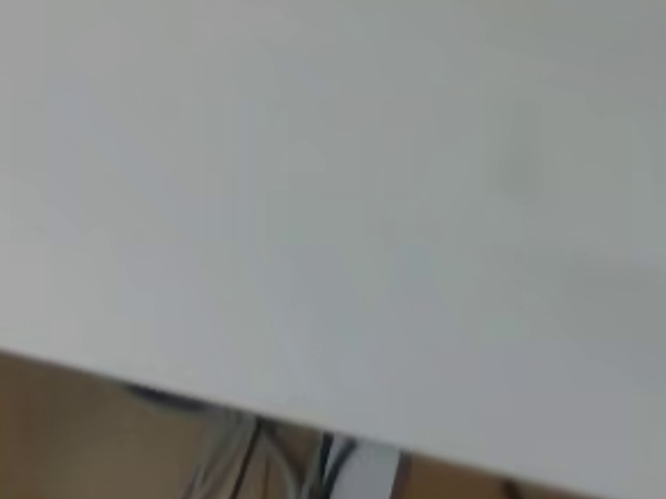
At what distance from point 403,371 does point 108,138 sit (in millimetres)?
135

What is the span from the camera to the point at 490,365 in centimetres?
46.9

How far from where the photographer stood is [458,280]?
0.48 meters

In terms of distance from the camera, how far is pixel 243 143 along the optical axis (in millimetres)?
502

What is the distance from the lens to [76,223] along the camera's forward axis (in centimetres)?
50.4

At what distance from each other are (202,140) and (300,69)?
43 mm

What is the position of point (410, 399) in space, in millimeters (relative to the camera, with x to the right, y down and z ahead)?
(26, 50, 471)

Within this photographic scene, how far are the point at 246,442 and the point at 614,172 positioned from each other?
893 mm

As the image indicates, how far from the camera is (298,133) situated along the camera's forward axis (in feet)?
1.64

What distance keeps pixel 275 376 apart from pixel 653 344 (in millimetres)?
128

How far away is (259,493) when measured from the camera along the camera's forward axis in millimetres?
1311

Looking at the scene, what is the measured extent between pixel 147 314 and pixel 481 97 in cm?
13.8

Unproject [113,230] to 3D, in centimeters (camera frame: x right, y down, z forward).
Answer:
(-7.6, -0.7, 50.2)

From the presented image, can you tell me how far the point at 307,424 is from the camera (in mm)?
475

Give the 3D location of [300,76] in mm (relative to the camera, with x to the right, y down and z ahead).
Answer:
(-11, -62, 505)

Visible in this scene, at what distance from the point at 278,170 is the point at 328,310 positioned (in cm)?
5.4

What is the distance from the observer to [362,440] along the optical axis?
18.48 inches

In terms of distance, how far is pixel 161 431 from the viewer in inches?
52.91
